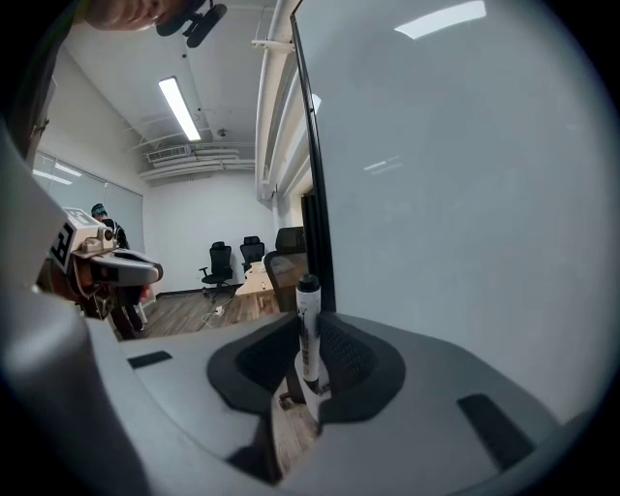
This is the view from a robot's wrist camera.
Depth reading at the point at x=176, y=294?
roughly 2.59 m

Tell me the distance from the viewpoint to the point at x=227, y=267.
roughly 2.76 m

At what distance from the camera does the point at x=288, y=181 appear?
roughly 2.24 m

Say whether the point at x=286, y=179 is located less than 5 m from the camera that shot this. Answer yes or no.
yes

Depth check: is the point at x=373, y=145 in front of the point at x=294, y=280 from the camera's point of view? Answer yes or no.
yes

